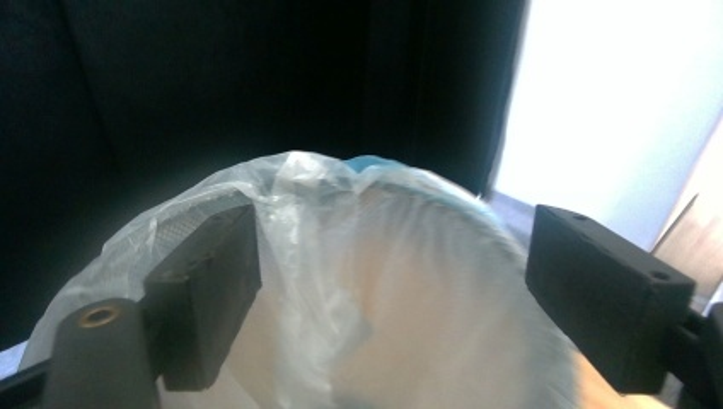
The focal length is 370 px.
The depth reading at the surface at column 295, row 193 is 27 centimetres.
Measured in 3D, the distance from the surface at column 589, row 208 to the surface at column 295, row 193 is 167 centimetres.
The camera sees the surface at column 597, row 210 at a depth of 157 centimetres.
